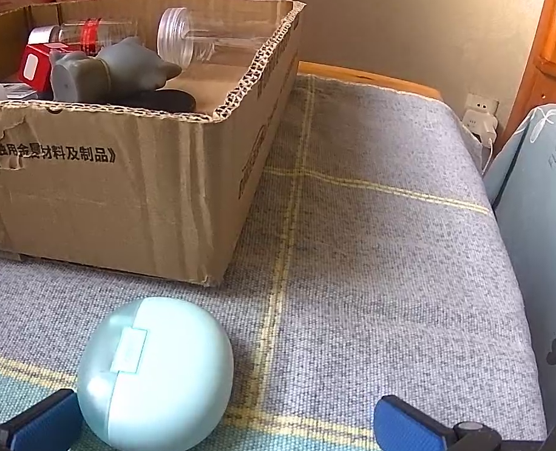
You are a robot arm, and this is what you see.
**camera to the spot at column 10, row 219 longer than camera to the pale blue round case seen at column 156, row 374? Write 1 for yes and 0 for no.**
1

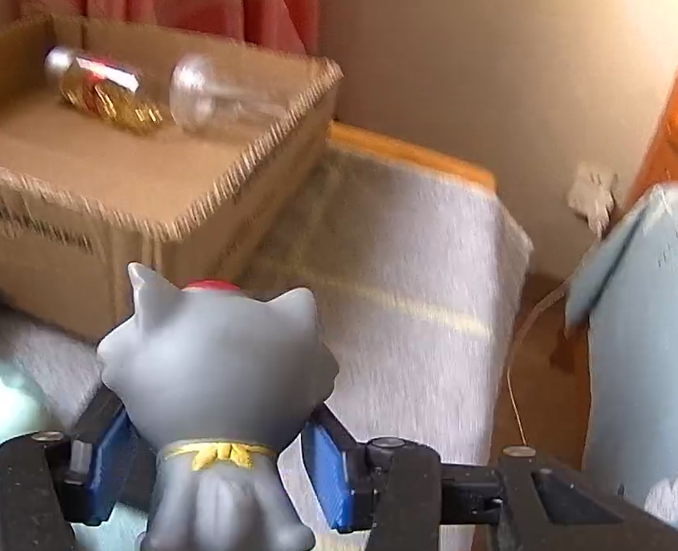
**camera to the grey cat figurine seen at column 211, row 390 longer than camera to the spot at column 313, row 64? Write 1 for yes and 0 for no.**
0

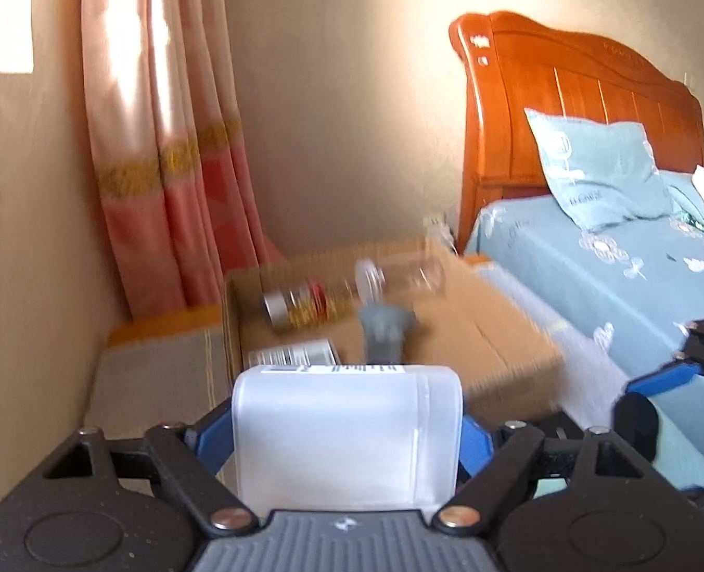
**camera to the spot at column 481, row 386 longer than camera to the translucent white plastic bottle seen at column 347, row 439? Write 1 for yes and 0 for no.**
1

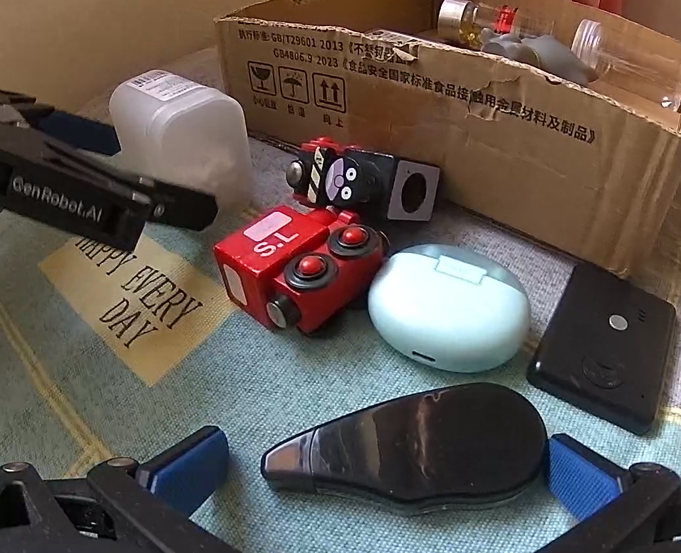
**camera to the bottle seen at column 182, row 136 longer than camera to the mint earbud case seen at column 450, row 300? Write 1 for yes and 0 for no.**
1

